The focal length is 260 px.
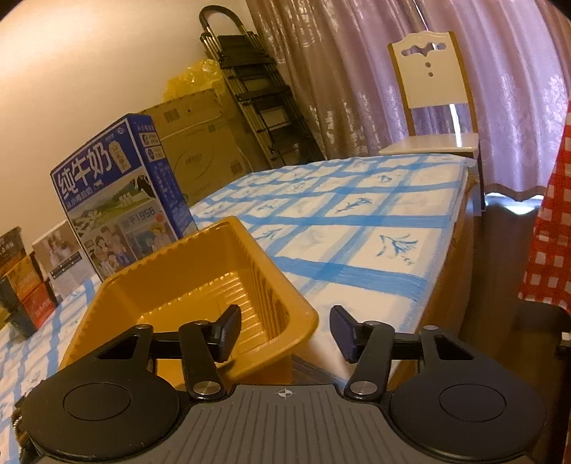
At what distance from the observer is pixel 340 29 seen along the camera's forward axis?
1088 mm

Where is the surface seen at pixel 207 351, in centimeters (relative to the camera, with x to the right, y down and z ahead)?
(-2.3, 3.2, 7.4)

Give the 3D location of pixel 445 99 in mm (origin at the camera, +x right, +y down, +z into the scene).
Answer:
(743, -682, 926)

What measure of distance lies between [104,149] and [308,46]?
4.859 feet

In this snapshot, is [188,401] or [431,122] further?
[431,122]

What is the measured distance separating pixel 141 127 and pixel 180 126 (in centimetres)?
50.8

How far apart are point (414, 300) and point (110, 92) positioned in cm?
151.2

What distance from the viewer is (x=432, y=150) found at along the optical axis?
2.591 feet

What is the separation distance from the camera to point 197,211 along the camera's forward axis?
0.765 meters

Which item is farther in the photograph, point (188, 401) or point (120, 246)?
point (120, 246)

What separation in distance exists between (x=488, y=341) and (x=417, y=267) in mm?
600

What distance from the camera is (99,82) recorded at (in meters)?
0.921

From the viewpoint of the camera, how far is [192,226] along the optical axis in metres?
0.464

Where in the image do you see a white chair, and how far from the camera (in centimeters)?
(435, 106), 103.8 centimeters

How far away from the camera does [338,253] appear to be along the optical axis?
0.971 feet

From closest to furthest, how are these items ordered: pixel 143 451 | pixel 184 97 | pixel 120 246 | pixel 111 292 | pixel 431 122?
pixel 143 451 → pixel 111 292 → pixel 120 246 → pixel 184 97 → pixel 431 122

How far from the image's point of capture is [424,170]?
43.5 centimetres

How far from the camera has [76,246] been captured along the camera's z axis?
55.3cm
